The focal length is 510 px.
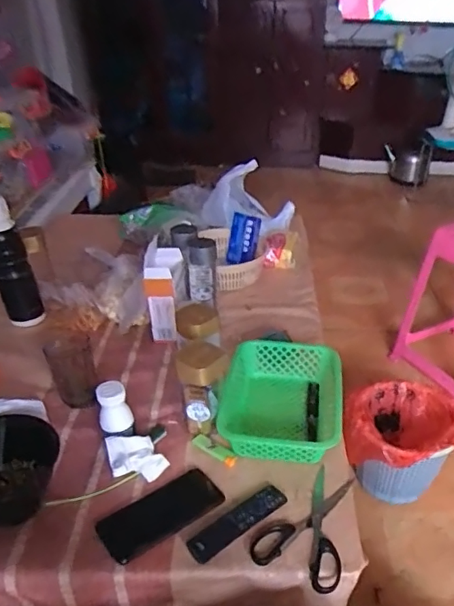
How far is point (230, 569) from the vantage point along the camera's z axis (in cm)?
58.9

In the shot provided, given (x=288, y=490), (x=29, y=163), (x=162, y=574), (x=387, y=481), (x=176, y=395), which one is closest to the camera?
(x=162, y=574)

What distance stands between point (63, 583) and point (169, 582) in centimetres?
12.5

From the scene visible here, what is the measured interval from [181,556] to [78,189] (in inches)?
58.85

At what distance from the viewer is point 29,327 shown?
107.5 centimetres

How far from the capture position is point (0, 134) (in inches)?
66.37

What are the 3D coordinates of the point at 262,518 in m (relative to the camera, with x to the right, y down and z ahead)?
(0.047, 0.285, 0.641)

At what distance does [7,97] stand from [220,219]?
2.661 feet

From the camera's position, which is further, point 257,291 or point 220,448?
point 257,291

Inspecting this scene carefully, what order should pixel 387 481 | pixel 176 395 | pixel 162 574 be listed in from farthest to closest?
pixel 387 481
pixel 176 395
pixel 162 574

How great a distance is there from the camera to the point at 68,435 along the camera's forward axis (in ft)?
2.61

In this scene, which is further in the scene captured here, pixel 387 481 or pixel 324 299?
pixel 324 299

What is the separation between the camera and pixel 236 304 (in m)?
1.14

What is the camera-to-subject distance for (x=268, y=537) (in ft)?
2.03

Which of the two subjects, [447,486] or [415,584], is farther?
[447,486]

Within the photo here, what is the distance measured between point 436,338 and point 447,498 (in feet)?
2.27

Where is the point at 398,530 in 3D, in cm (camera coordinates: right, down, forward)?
(39.7, 52.4, 109.2)

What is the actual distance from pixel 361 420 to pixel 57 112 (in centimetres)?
146.3

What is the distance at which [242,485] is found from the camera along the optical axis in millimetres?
711

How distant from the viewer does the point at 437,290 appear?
1.78 m

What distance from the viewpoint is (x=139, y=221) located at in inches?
54.72

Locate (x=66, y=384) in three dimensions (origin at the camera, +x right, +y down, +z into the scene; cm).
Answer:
(-25.5, 13.3, 82.0)

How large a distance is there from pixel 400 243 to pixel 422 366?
2.796 feet
